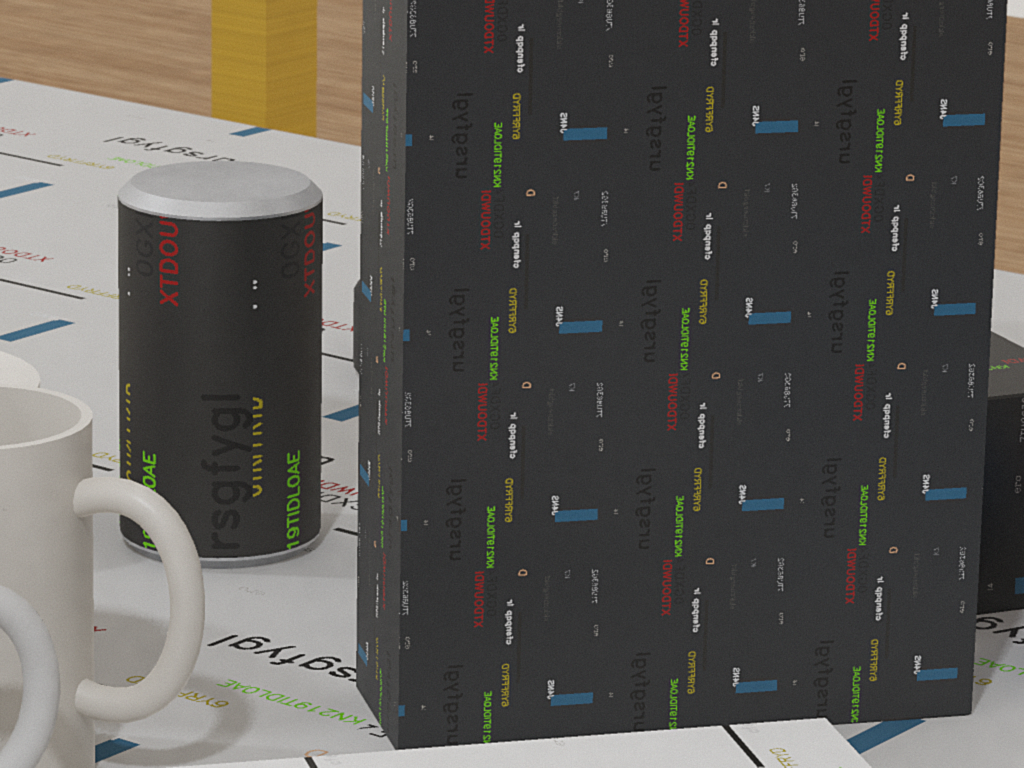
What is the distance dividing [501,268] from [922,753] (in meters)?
0.190

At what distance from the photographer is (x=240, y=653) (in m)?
1.338

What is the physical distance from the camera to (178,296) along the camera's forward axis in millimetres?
1388

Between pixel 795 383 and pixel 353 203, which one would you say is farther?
pixel 353 203

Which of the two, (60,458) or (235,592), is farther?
(235,592)

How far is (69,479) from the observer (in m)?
1.201

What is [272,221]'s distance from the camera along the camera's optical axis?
1.385m

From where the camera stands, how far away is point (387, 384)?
48.98 inches

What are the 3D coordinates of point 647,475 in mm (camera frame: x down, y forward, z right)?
(26, 1250, 39)

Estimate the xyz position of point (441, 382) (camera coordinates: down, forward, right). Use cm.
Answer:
(0.0, 122.7, -2.0)

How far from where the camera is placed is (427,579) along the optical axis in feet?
4.076

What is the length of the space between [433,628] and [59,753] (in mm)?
113

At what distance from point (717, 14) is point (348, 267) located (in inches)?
23.28

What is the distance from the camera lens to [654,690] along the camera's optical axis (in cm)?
126.9

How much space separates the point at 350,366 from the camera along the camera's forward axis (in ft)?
5.412

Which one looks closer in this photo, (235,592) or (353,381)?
(235,592)

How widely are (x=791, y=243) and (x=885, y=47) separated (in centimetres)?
6.1

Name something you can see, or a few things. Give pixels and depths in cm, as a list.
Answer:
- mug [62, 569]: 120.5 cm
